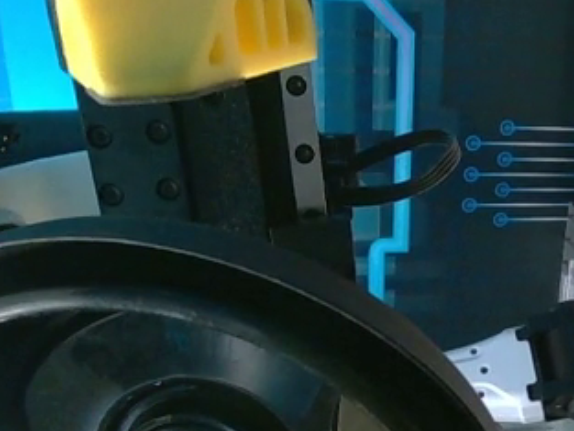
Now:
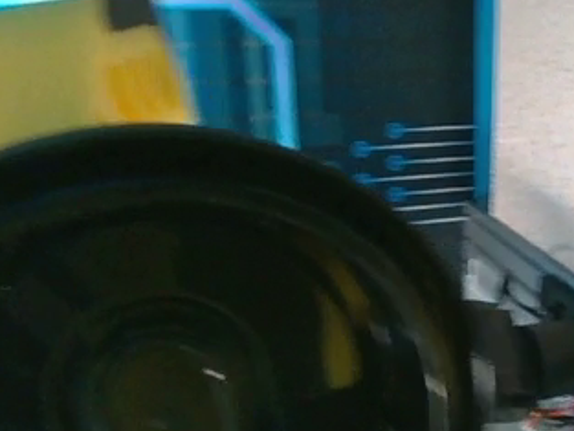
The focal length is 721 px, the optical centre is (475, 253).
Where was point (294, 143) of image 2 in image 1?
[408, 133]
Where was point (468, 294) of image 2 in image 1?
[568, 294]
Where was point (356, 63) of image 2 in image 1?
[476, 60]
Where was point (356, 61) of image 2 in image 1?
[477, 58]
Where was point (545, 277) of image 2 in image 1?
out of view
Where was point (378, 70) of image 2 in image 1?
[497, 68]
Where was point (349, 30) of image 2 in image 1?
[473, 27]
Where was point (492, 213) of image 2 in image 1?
out of view
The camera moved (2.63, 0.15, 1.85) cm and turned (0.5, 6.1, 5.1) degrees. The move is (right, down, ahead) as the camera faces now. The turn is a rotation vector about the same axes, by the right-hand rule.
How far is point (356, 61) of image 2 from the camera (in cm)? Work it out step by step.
Match in image 1: (477, 58)
Lens distortion: small
With the camera's turn undone = (477, 58) rotated by (-0.5, -6.1, -5.1) degrees = (383, 67)
Parallax in x = 383 - 356 = 27 px
Pixels from centre = 383 - 475 = -92 px
Depth = (focal length * move right - pixels from centre * move ahead) / parallax = (721 * 2.63 - (-92) * 1.85) / 27 = (1896.23 - (-170.2)) / 27 = 2066.43 / 27 = 76.5 cm
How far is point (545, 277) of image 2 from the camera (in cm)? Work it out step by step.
Match in image 1: out of view, so can't triangulate
Depth by eye ≈ 66.8 cm
